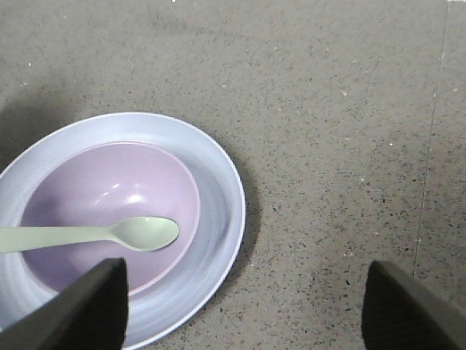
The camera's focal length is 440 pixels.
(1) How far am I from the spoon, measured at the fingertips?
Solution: 0.252 m.
